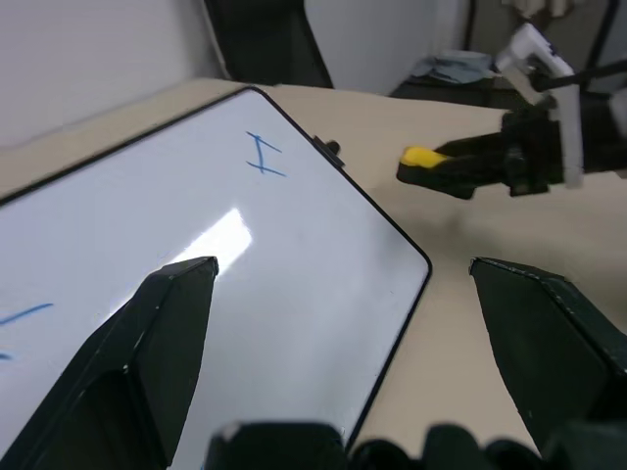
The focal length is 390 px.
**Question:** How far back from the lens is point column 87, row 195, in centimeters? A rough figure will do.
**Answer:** About 19 centimeters.

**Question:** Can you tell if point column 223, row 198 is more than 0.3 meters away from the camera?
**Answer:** No.

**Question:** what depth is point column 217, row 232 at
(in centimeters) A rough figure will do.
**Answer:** About 22 centimeters.

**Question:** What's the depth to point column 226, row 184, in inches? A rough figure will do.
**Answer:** About 9 inches.

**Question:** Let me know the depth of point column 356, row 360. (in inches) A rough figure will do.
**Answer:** About 9 inches.

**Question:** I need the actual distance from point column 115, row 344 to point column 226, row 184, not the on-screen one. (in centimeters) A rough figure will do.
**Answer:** About 18 centimeters.

